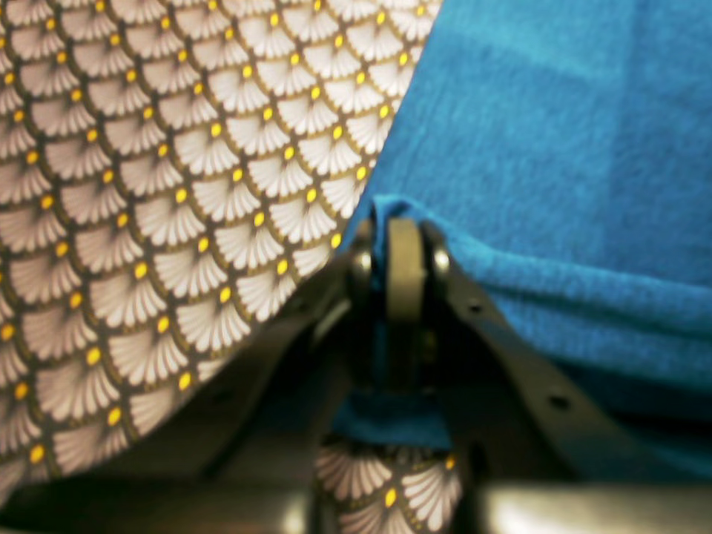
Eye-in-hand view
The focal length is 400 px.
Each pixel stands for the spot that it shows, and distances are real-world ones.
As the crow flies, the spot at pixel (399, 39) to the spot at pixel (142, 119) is 6 inches.
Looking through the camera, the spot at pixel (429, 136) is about 8 inches away.
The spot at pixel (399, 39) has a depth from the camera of 9 inches.
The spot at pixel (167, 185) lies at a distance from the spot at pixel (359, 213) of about 4 inches.
